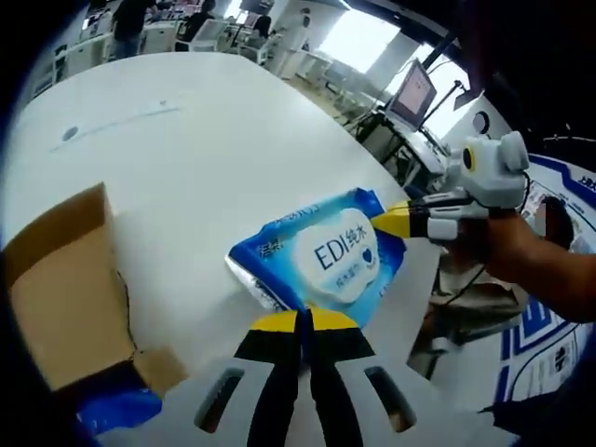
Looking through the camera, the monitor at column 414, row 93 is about 20.4 in away.
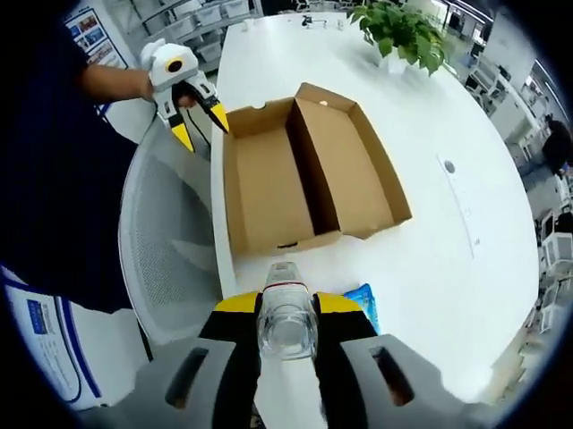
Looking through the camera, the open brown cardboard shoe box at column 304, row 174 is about 14.9 in away.
